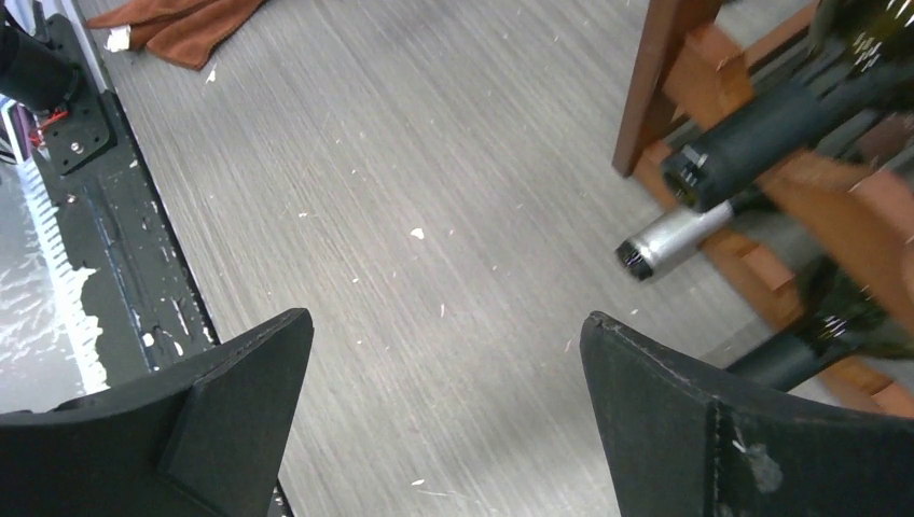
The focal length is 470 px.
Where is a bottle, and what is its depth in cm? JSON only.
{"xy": [855, 72], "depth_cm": 17.6}
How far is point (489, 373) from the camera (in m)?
0.337
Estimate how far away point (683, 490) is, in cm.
8.4
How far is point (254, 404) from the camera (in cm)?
10.9
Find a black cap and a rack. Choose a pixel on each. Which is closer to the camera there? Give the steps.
Black cap: at (629, 255), depth ≈ 29.3 cm
Rack: at (848, 201), depth ≈ 17.8 cm
Compare the depths: 17.8 < 29.3
Closer: rack
